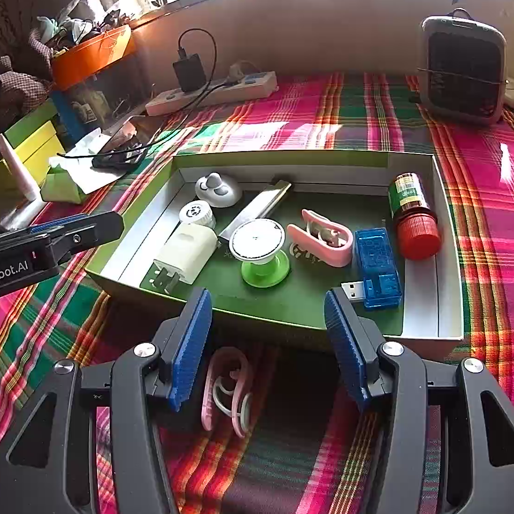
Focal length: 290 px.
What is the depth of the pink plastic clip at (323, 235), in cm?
19.1
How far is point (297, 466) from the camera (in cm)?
10.3
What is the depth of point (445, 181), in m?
0.22
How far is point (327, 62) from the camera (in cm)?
47.4
